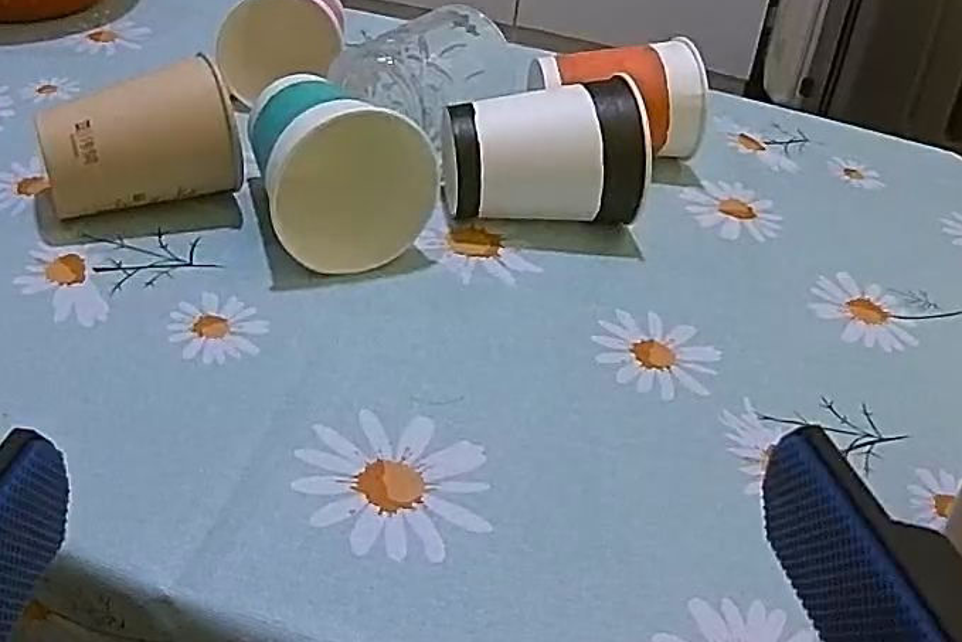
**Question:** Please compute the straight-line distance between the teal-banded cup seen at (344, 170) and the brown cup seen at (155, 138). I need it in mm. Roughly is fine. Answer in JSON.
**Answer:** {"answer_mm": 90}

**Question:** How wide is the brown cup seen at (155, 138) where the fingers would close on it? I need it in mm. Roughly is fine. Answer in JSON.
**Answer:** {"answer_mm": 57}

